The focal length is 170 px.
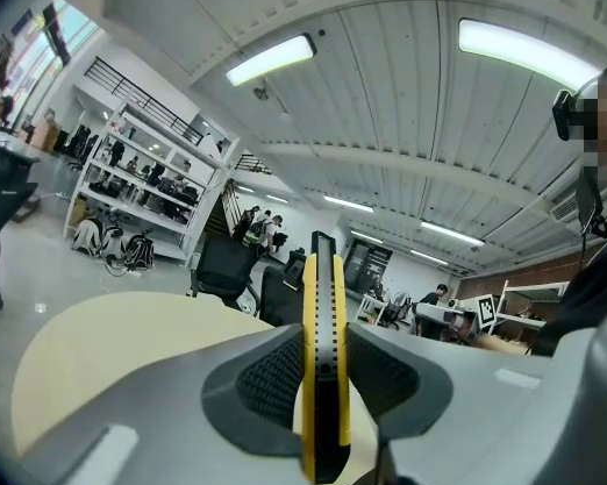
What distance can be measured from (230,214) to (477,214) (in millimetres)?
6713

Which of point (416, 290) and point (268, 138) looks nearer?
point (268, 138)

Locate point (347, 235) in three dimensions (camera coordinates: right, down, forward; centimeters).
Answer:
(133.2, -21.2, 525.1)

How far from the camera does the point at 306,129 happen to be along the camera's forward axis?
253.0 cm

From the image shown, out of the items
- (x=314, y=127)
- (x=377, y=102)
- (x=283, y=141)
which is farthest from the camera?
(x=283, y=141)

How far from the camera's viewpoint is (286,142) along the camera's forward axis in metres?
3.18

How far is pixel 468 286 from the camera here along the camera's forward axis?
4.09 metres

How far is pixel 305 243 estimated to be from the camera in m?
5.27

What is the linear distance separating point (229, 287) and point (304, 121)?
2.48 m

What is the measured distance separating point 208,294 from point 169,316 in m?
0.92

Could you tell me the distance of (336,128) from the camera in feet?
7.17

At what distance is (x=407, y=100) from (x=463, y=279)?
19.535 ft

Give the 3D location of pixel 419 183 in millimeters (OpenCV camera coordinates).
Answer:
(1831, -951, 2359)

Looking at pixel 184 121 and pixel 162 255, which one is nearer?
pixel 162 255

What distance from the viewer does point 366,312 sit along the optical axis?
4.42 meters

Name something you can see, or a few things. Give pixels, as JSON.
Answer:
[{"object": "knife", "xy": [326, 289]}]

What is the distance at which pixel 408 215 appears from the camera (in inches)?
142.48

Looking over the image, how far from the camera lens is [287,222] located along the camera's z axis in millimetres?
5515
